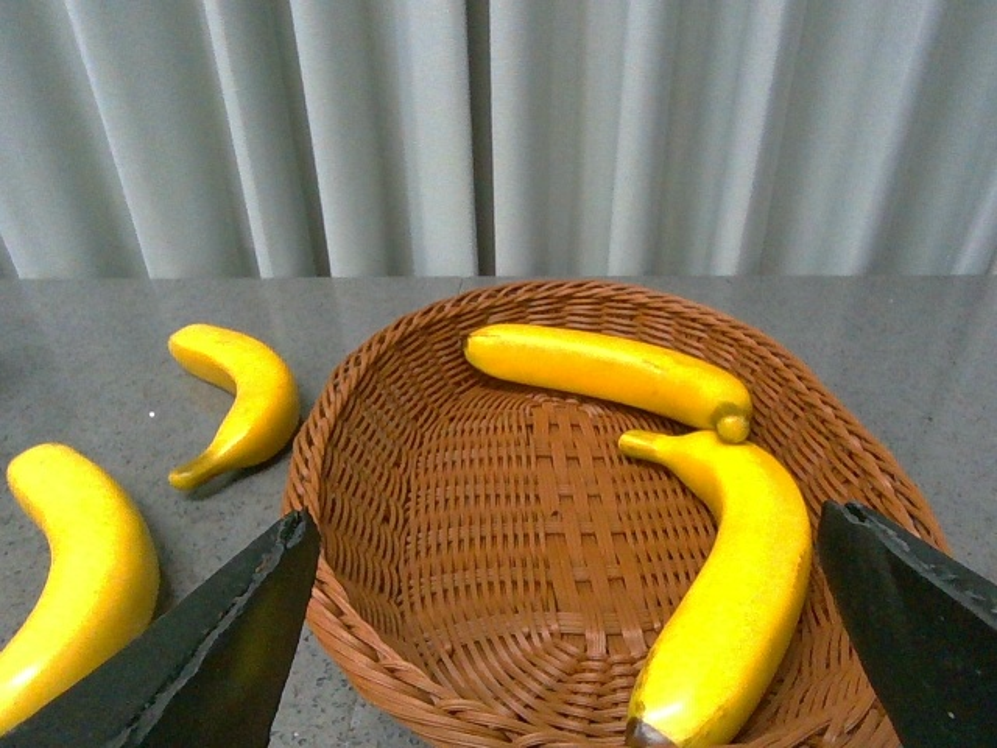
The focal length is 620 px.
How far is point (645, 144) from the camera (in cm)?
58.7
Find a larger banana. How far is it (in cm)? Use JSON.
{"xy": [95, 603], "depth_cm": 23.2}
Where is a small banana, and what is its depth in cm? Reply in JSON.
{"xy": [659, 381], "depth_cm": 35.5}
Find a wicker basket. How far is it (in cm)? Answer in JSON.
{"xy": [507, 564], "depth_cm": 28.6}
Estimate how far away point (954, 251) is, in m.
0.638
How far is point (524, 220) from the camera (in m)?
0.623
